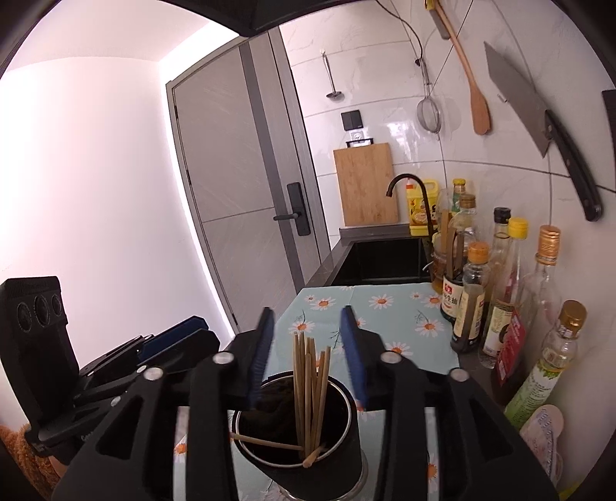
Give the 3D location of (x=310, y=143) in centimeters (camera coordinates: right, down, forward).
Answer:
(2.3, -53.0, 103.7)

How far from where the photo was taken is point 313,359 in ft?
0.648

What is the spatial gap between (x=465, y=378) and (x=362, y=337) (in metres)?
0.049

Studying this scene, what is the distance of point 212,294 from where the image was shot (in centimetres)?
168.0

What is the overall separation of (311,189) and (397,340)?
2.893ft

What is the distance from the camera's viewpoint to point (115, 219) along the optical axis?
1010mm

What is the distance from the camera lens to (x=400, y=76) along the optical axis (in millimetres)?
751

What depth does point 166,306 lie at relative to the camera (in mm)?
1315

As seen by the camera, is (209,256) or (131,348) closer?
(131,348)

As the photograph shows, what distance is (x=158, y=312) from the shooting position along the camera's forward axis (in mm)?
1252

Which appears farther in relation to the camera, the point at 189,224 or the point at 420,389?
the point at 189,224

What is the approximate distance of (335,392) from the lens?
0.187 meters

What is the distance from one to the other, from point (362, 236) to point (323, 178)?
33.2cm

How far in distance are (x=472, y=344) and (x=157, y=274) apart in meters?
1.550

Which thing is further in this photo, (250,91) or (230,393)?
(250,91)

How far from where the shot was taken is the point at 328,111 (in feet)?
3.084

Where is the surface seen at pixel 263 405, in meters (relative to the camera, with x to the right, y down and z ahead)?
(-0.041, 0.143, 0.191)

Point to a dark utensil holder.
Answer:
[297, 455]
